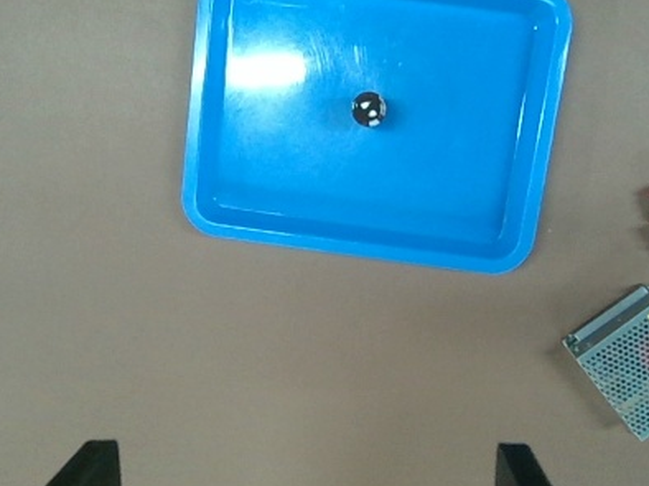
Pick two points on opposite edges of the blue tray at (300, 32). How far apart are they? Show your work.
Real size ≈ 33.0 cm
Edges: (192, 85), (551, 132)
Size in pixels = √((551 - 192)² + (132 - 85)²) = 362 px
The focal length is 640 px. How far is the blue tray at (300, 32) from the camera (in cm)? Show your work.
Distance from the camera = focal length · real size / size in pixels = 640 · 33.0 / 362 = 58.3 cm
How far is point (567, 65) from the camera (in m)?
0.60
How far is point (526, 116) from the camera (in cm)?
59.8
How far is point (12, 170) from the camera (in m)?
0.63
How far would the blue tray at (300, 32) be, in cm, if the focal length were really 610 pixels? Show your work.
Distance from the camera = focal length · real size / size in pixels = 610 · 33.0 / 362 = 55.6 cm
